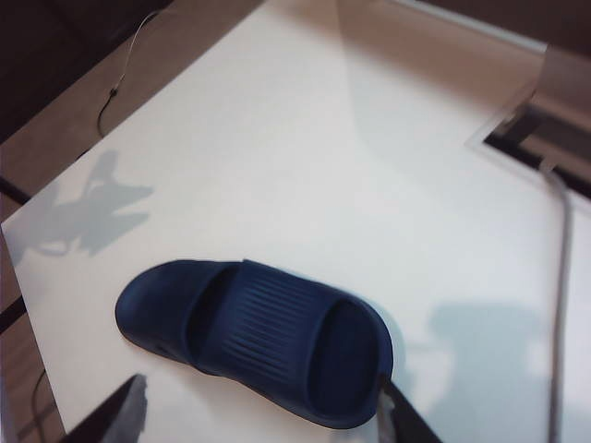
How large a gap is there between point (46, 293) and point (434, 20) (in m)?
0.673

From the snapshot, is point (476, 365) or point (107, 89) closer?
point (476, 365)

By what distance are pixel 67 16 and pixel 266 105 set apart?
231.4 cm

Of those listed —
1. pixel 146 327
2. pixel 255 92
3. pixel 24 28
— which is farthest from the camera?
pixel 24 28

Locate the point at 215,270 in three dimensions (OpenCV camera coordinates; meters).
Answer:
(-0.088, 0.052, 0.432)

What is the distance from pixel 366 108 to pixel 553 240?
282mm

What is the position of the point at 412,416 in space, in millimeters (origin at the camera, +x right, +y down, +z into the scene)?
(22, 38, 83)

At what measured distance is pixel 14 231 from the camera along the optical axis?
27.18 inches

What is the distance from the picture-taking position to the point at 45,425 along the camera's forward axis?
49.1cm

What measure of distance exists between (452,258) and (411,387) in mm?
131

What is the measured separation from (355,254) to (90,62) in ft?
8.639

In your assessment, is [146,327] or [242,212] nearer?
[146,327]

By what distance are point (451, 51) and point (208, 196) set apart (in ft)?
1.258

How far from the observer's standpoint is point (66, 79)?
248.6 centimetres

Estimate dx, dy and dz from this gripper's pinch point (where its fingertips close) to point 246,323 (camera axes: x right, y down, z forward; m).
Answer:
(-0.036, 0.048, 0.252)

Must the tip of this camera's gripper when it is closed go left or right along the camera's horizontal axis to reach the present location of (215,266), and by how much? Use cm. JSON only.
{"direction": "left", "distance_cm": 8.0}

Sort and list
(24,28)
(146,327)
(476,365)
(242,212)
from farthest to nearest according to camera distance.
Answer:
1. (24,28)
2. (242,212)
3. (146,327)
4. (476,365)

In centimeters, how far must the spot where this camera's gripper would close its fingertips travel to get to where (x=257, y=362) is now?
25.5

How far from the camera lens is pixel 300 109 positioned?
2.007 ft

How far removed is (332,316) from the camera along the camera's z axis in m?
0.358

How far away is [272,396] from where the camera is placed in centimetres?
34.6

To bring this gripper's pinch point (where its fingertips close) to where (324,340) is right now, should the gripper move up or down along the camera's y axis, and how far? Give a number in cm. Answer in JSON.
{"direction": "down", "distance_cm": 6.4}

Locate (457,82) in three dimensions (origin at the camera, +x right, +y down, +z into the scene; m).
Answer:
(0.199, -0.174, 0.534)

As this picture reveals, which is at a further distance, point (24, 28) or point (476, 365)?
point (24, 28)

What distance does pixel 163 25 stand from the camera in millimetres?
2498

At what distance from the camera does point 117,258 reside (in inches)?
23.07

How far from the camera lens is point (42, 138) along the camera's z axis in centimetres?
232.1
